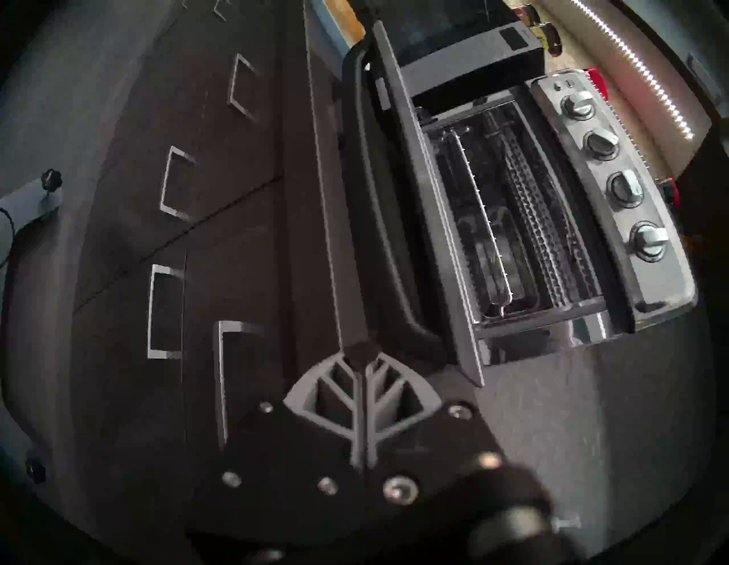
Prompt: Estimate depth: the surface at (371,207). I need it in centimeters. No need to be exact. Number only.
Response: 23

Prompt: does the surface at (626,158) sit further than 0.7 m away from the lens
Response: no

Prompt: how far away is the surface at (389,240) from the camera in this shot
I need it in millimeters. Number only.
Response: 224

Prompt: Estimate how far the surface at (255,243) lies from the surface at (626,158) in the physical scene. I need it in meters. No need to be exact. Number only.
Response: 0.46

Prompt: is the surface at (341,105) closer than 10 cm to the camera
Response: no

